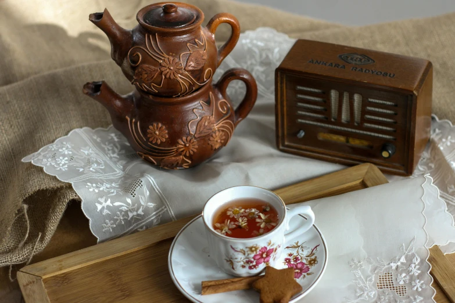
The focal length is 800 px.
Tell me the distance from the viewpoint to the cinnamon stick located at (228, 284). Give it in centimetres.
72.0 centimetres.

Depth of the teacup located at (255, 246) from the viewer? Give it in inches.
27.8 inches.

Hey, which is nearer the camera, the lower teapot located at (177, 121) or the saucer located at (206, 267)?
The saucer.

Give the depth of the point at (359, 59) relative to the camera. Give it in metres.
0.886 metres.

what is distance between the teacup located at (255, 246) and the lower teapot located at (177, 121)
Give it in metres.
0.210 metres.

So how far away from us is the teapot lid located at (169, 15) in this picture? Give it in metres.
0.817 metres.

